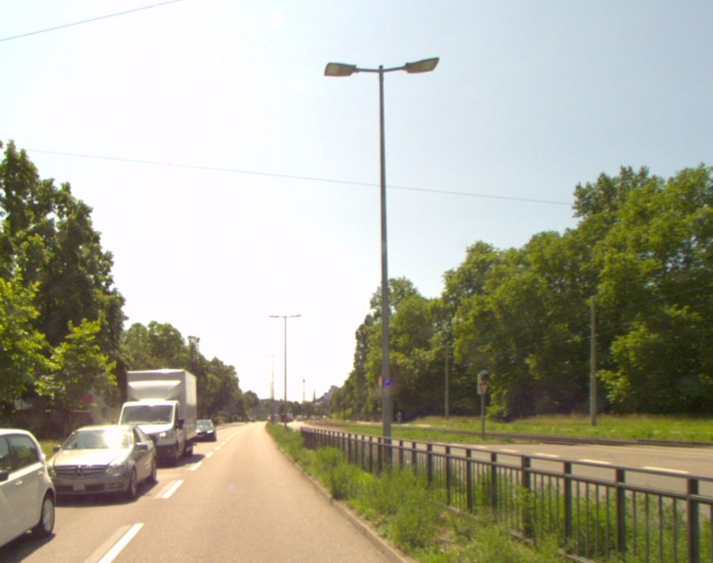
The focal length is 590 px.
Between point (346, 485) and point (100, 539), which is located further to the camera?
point (346, 485)

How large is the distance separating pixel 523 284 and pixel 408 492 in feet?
206

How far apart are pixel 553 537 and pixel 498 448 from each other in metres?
23.0

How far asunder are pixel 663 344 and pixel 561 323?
10286 millimetres

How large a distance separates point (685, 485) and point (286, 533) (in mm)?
10681

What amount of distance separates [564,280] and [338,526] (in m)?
72.2

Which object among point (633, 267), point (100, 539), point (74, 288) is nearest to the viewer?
point (100, 539)

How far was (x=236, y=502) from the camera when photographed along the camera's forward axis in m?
10.6

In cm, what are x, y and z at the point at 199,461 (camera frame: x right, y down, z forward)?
(-567, 634, 2019)

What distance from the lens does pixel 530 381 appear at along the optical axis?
69.6m

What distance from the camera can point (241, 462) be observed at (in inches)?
782

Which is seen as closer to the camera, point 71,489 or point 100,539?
point 100,539

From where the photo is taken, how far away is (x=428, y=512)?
7361 mm

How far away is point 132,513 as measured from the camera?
912 cm

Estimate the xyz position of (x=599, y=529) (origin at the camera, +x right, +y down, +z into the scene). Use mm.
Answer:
(2069, 2168, 5419)

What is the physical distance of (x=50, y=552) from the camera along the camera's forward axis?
20.5 ft

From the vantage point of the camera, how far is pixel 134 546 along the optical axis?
22.1ft

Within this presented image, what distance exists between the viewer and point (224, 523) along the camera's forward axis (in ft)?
27.8

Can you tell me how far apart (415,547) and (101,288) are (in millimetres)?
38085

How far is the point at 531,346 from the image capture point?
2788 inches

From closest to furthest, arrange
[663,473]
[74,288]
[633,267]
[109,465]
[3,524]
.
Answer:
1. [3,524]
2. [109,465]
3. [663,473]
4. [74,288]
5. [633,267]

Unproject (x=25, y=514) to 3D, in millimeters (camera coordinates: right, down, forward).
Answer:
(-3813, 2595, 5882)

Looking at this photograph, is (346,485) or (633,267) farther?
(633,267)
